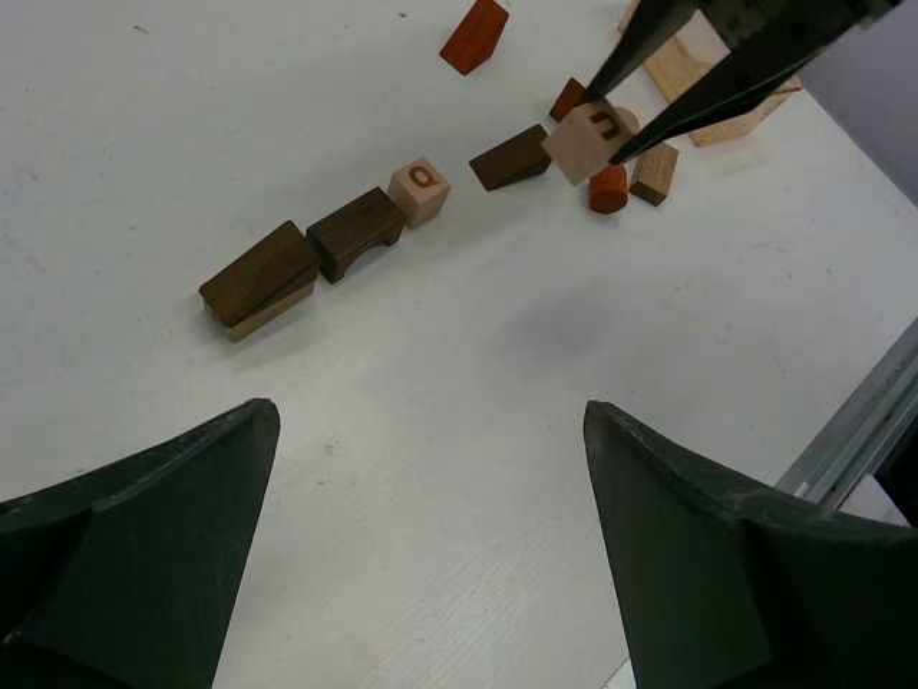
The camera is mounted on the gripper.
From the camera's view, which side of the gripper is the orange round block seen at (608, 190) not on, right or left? Left.
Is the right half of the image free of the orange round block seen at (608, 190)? No.
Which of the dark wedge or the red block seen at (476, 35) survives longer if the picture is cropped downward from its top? The dark wedge.
